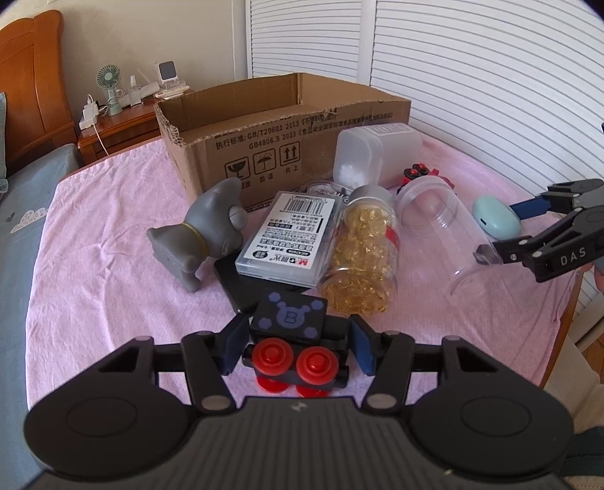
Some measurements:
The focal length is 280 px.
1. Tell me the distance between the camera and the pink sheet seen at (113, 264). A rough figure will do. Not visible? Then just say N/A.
about 20 centimetres
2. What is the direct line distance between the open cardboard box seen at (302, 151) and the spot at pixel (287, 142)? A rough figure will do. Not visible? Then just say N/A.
about 2 centimetres
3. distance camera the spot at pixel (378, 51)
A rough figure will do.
about 56 centimetres
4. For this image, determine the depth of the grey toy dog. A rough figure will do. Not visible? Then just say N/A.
about 18 centimetres
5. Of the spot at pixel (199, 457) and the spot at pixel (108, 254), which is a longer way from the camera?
the spot at pixel (108, 254)
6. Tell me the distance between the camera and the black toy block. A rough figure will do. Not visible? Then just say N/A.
about 13 centimetres
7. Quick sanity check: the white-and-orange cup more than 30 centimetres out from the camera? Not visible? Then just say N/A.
N/A
